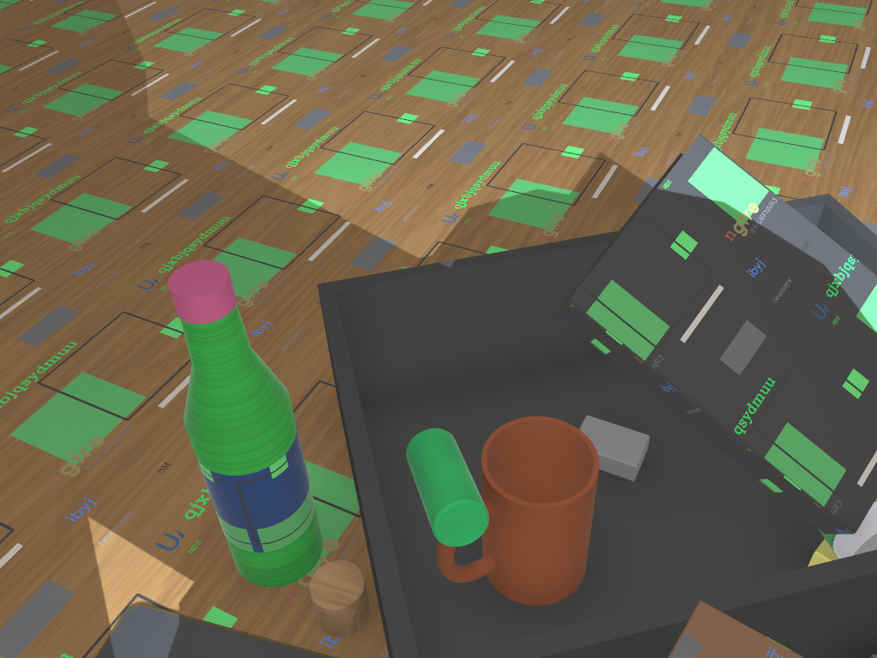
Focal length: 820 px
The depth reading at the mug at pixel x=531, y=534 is 46.5 centimetres.
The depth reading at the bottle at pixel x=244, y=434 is 44.3 centimetres.
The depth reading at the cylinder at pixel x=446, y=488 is 43.8 centimetres.
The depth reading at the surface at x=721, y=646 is 29.2 centimetres.
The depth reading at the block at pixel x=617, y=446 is 58.5 centimetres.
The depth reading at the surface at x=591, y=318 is 45.3 centimetres.
